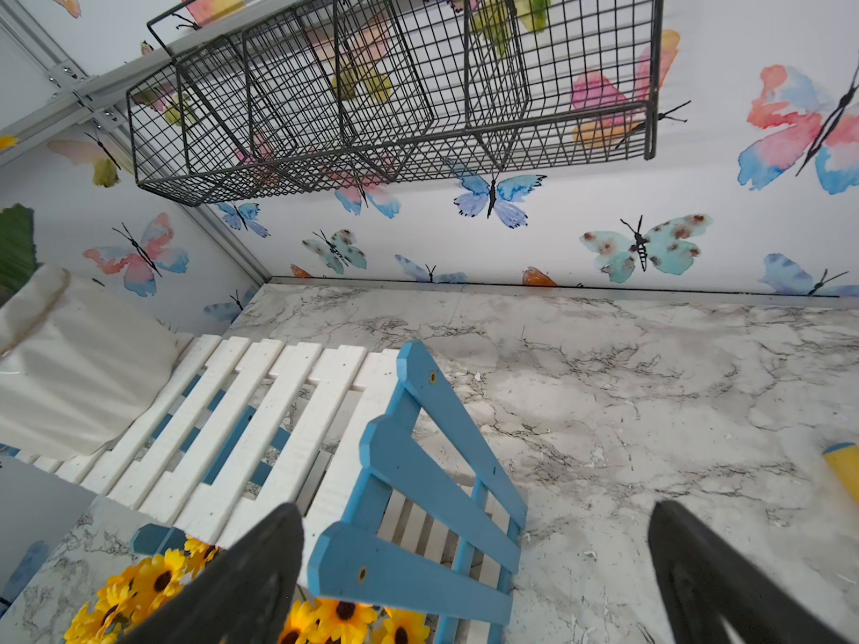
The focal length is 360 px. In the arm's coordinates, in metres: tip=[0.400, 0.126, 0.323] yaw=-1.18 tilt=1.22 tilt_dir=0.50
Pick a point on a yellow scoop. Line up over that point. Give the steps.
Yellow scoop: at (838, 459)
Going straight down, the gripper lands at: (568, 628)
Gap right in the image: about 0.247 m
Gap up in the image: about 0.101 m
Image right, in the arm's axes = (cos(yaw), sin(yaw)) = (cos(-1.18), sin(-1.18)) = (0.381, -0.925)
Image up, in the arm's axes = (-sin(yaw), cos(yaw)) = (0.925, 0.381)
Move = gap right * image right + gap up * image up = 0.247 * (0.381, -0.925) + 0.101 * (0.925, 0.381) = (0.188, -0.190) m
Goal = tip + move = (0.400, 0.126) + (0.188, -0.190) = (0.588, -0.064) m
Distance to move = sqrt(0.188^2 + (-0.190)^2) = 0.267 m
Already lined up (within 0.02 m)? 0.267 >= 0.02, so no
